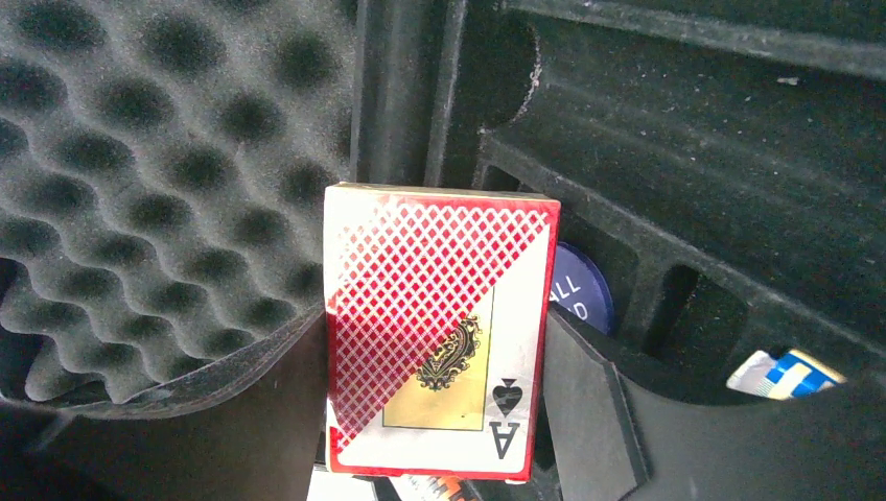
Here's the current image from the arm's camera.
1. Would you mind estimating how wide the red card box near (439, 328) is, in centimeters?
The red card box near (439, 328): about 6 centimeters.
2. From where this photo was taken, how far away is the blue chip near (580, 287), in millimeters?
I'd estimate 151 millimeters.
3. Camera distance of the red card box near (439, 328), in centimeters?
Its depth is about 13 centimeters.
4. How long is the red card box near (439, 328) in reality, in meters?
0.09 meters or so.
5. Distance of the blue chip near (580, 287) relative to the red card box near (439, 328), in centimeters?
Around 5 centimeters, point to point.
